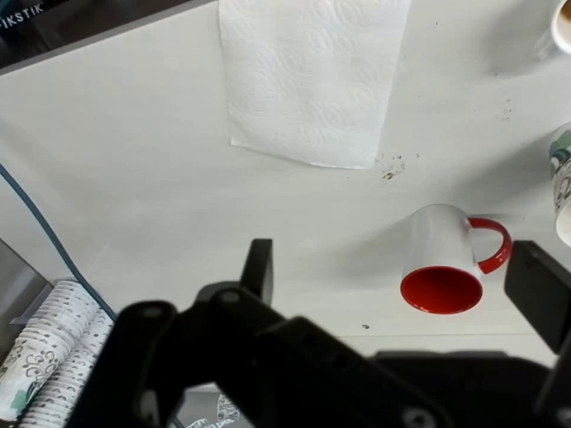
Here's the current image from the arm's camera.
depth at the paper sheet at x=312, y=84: 460 mm
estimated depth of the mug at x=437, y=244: 480 mm
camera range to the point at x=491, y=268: 463 mm
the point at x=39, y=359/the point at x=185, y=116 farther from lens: The point at x=39, y=359
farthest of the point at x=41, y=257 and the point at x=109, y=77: The point at x=41, y=257
